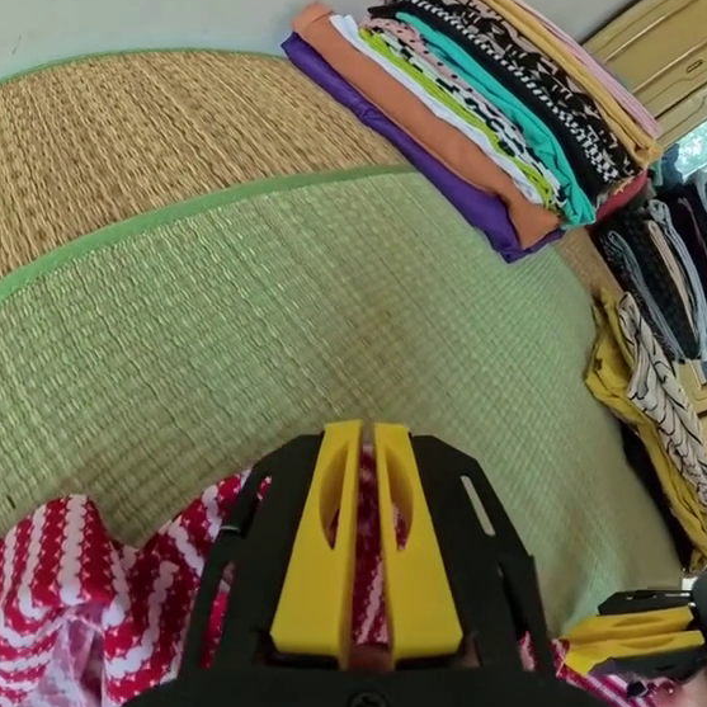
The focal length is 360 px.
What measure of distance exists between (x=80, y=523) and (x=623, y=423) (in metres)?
0.79

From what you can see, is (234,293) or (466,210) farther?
(466,210)

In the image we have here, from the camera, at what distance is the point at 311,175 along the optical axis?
0.42 metres

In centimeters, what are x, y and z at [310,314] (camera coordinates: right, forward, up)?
(-3.7, 31.4, 3.5)

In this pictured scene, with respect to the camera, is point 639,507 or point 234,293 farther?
point 639,507

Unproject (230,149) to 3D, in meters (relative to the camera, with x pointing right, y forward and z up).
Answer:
(-0.137, 0.369, 0.238)

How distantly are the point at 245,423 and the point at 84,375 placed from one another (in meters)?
0.12

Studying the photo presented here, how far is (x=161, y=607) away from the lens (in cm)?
13.3

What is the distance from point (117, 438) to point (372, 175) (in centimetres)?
45.8

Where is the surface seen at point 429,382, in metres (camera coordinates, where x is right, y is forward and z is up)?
(0.076, 0.350, -0.028)

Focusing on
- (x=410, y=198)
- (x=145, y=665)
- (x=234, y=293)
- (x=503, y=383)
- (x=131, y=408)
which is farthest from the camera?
(x=410, y=198)

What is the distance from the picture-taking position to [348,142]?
1.670ft

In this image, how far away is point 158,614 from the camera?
12.9 centimetres

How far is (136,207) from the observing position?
0.903 ft

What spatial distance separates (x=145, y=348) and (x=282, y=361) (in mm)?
102

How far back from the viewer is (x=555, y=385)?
49.4 cm

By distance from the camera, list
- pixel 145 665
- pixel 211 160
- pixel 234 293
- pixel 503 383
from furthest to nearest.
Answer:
pixel 503 383 > pixel 211 160 > pixel 234 293 > pixel 145 665

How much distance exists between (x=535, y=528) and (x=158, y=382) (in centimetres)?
39.6

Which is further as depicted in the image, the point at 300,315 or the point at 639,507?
the point at 639,507

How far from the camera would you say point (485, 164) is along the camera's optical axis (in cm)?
51.7

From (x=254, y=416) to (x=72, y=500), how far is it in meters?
0.13

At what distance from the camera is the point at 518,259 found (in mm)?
617

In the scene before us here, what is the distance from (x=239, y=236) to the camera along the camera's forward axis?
0.31 m
